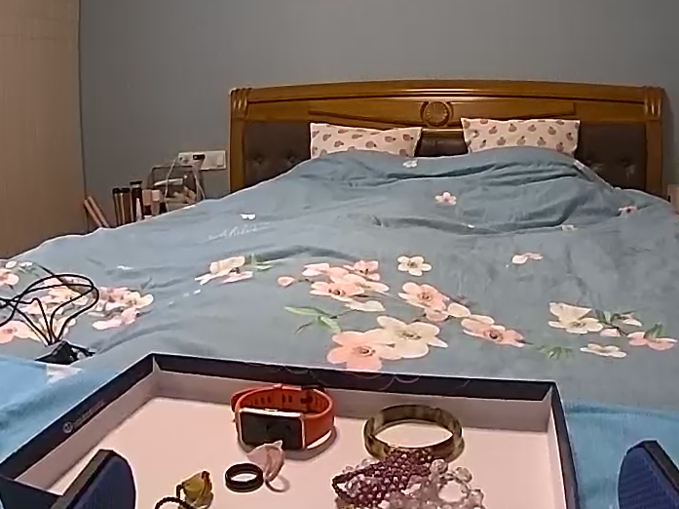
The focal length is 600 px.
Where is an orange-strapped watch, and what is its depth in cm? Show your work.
Pixel: (270, 424)
Edges: (234, 414), (333, 420)
Span in pixels = sqrt((333 - 234)^2 + (420 - 414)^2) = 99 px
Real span ≈ 6.3 cm
Distance from the camera = focal length * real span / span in pixels = 600 * 6.3 / 99 = 38.2 cm
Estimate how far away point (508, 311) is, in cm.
90.7
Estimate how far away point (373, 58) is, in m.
2.369
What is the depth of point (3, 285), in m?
1.034
